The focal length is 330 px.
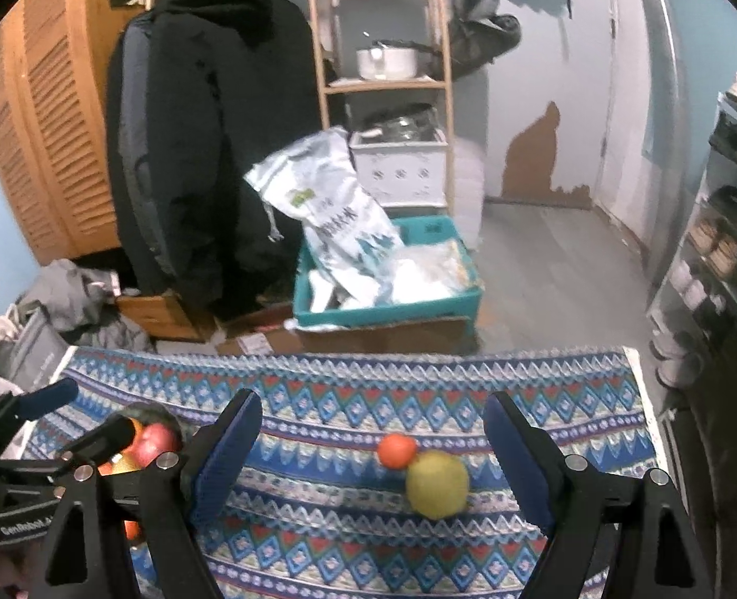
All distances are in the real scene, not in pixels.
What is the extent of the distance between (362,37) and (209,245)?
758 mm

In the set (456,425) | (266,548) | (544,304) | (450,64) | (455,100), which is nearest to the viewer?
(266,548)

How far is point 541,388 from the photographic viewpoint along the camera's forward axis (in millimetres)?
395

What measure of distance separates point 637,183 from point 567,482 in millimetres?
1789

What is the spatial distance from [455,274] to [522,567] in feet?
1.623

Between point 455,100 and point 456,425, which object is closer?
point 456,425

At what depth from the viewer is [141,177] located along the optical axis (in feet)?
1.727

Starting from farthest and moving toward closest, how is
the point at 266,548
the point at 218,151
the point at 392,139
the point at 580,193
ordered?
1. the point at 580,193
2. the point at 392,139
3. the point at 218,151
4. the point at 266,548

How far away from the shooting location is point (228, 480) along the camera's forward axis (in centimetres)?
8.1

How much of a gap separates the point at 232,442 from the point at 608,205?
6.464ft

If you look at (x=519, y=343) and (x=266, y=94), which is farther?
(x=519, y=343)

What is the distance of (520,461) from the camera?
0.079 meters

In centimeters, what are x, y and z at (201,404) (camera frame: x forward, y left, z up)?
(44.0, 26.1, -16.1)

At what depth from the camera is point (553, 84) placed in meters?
1.112

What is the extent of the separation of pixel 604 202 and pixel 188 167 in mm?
1907

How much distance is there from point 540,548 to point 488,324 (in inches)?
31.30

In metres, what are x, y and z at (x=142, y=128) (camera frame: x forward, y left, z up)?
(0.472, 0.457, 0.351)

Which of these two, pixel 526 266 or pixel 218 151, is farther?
pixel 526 266

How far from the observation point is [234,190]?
619 millimetres

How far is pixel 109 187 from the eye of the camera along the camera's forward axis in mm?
568

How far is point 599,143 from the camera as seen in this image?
4.116 ft

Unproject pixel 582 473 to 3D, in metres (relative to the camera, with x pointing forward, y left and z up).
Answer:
(0.063, -0.057, -0.046)

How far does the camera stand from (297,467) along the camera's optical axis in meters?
0.360
